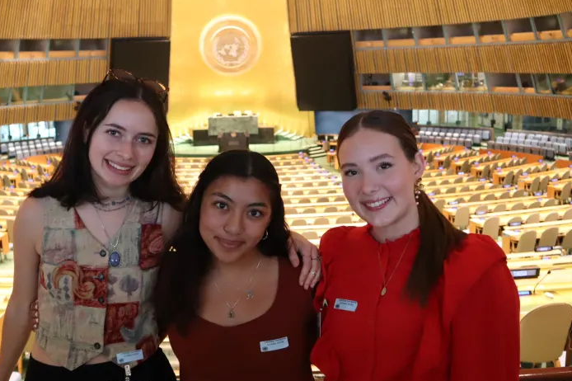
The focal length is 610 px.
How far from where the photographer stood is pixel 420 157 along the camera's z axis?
6.92 ft

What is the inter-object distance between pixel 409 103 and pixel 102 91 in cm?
2399

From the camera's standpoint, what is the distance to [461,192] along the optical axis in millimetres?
15834

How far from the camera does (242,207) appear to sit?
2088mm

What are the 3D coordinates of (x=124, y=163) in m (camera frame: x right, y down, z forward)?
(-0.56, -0.09, 2.10)

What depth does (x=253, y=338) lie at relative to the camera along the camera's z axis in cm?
207

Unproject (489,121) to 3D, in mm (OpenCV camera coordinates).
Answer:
(8270, -2841, 26059)

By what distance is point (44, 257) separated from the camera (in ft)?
6.94

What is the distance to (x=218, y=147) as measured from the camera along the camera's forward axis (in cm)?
2599

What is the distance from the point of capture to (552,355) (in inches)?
204

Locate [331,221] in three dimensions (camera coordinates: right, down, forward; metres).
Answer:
(0.82, 0.56, 11.41)

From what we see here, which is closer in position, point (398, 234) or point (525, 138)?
point (398, 234)

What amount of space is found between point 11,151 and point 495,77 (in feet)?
63.4

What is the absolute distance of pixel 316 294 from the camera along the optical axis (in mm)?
2153

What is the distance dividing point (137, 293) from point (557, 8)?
19.0m

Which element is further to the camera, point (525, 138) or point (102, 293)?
point (525, 138)

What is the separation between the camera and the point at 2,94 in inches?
886

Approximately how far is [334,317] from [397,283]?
23cm

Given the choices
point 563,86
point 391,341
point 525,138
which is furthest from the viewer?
point 525,138

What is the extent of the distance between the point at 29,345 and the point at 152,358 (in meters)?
4.05

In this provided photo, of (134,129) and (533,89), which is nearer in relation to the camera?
(134,129)

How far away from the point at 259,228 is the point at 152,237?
1.35 ft

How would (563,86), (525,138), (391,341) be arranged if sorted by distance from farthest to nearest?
(525,138) → (563,86) → (391,341)
